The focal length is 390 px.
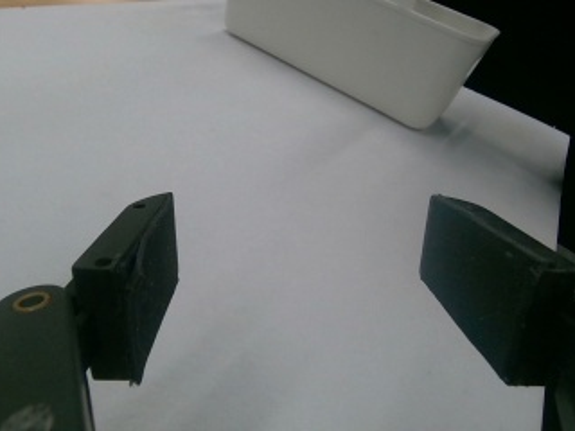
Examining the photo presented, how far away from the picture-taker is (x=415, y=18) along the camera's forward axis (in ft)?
1.122

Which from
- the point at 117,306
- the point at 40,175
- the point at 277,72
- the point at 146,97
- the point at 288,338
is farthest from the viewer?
the point at 277,72

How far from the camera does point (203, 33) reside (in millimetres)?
433

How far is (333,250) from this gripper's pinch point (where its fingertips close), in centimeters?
12.4

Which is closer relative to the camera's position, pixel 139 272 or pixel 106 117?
pixel 139 272

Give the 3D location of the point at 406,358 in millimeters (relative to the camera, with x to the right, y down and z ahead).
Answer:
(57, 69, 191)

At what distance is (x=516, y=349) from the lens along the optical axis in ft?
0.255

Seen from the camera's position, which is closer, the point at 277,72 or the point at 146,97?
the point at 146,97

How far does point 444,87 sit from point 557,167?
16.8cm

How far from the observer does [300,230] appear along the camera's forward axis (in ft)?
0.776

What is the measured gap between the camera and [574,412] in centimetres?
6.7

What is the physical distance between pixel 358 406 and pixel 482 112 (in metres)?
0.433

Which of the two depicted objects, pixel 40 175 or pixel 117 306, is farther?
pixel 40 175

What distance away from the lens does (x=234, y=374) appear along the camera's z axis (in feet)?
0.520

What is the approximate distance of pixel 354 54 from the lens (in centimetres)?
38.3

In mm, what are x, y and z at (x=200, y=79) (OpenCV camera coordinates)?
(-79, -122, 345)

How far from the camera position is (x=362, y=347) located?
188mm

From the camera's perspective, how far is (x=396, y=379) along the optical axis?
181mm

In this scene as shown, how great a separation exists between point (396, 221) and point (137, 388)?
19.3 centimetres

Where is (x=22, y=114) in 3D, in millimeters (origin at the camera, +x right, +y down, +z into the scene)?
(-172, -66, 240)

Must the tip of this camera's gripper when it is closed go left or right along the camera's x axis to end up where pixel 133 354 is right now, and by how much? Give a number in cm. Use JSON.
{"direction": "left", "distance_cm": 3.1}

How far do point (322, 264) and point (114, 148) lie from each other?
14.9 cm

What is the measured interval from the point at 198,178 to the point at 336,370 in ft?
0.457

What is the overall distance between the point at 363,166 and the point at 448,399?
0.596 feet

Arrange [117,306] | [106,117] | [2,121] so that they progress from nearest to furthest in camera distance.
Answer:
1. [117,306]
2. [2,121]
3. [106,117]

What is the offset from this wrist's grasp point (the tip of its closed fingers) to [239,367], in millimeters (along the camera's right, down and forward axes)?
(-22, 61, 50)

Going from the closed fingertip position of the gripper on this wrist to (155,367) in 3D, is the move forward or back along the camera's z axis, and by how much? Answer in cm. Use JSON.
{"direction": "forward", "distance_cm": 3.8}
